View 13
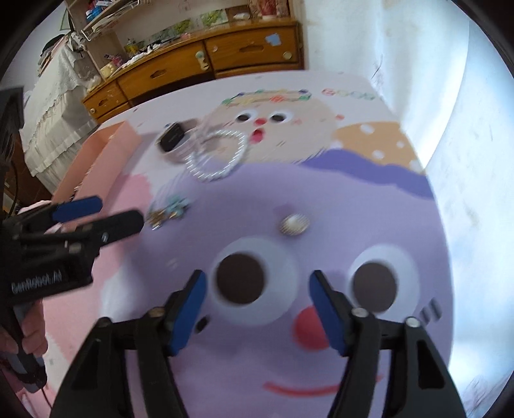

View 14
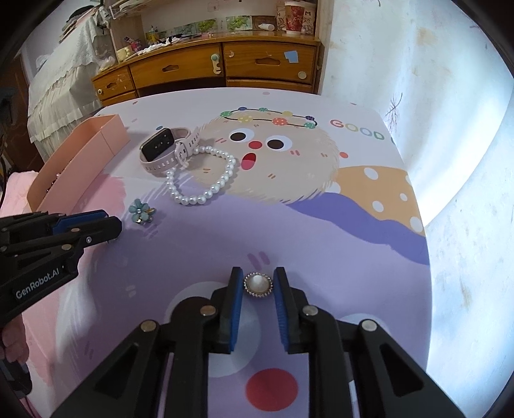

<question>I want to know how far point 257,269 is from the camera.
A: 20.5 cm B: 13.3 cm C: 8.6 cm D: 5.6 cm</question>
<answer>B</answer>
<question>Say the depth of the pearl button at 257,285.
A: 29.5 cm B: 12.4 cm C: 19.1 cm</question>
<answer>B</answer>
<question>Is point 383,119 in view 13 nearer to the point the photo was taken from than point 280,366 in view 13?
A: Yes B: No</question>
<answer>B</answer>
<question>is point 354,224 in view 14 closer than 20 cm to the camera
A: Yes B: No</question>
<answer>A</answer>
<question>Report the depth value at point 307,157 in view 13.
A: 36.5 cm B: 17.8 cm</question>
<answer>B</answer>
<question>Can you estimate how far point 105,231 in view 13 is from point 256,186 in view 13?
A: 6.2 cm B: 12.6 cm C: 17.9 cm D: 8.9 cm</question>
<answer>B</answer>
